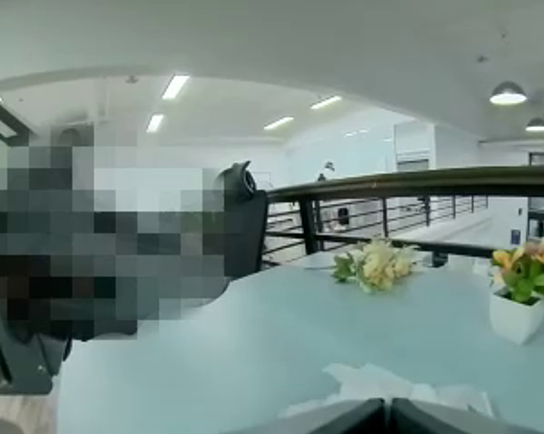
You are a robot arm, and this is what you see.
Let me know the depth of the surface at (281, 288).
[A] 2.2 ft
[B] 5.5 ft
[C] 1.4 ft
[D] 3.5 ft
[A] 2.2 ft
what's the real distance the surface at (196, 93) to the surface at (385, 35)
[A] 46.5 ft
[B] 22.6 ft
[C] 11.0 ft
[C] 11.0 ft
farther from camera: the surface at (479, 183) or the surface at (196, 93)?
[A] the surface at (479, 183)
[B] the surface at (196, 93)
[B] the surface at (196, 93)
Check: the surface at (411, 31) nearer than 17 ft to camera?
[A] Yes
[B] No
[A] Yes
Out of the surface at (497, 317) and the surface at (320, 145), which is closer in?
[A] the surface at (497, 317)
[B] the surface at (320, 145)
[A] the surface at (497, 317)
